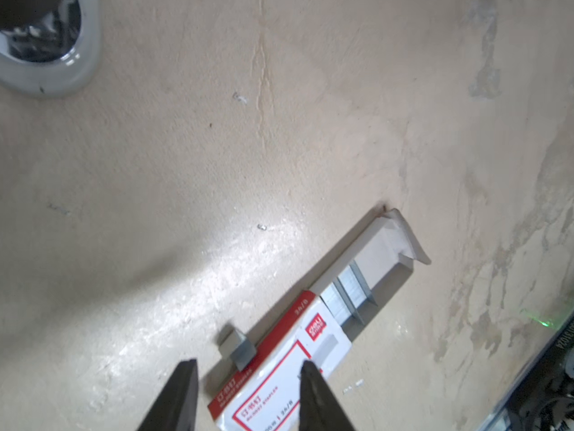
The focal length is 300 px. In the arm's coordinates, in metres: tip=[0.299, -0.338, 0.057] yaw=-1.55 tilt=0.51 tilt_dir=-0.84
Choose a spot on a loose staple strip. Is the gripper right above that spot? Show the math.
Loose staple strip: pixel (236, 348)
Where the gripper would land: (204, 313)
Offset right in the picture ~ 0.016 m
Offset up in the picture ~ -0.019 m
Picture right, in the arm's axes = (cos(yaw), sin(yaw)) = (cos(-1.55), sin(-1.55)) = (0.021, -1.000)
Picture up, in the arm's axes = (-sin(yaw), cos(yaw)) = (1.000, 0.021)
Move = offset right * picture right + offset up * picture up = 0.016 * (0.021, -1.000) + (-0.019) * (1.000, 0.021) = (-0.019, -0.016) m
New position = tip + move = (0.299, -0.338) + (-0.019, -0.016) = (0.280, -0.354) m
Distance to move = sqrt((-0.019)**2 + (-0.016)**2) = 0.025 m
Lined up (within 0.02 m)? 0.025 >= 0.02, so no
